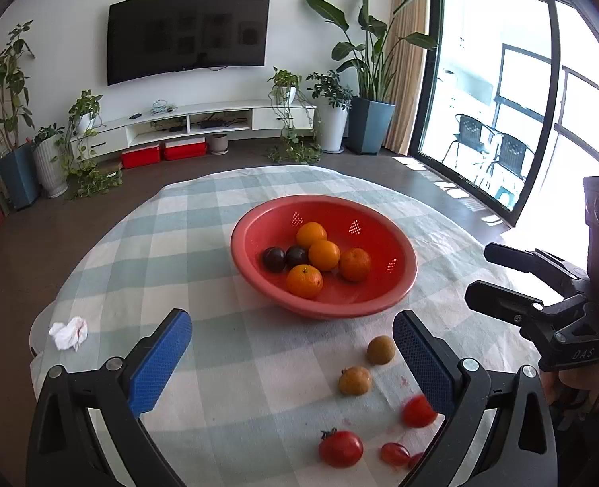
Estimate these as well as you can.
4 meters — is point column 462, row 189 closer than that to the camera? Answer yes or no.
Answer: Yes
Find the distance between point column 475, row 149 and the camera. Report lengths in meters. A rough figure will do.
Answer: 1.9 meters
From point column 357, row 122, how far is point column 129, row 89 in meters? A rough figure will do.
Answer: 2.1 meters
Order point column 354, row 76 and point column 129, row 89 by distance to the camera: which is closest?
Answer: Point column 129, row 89
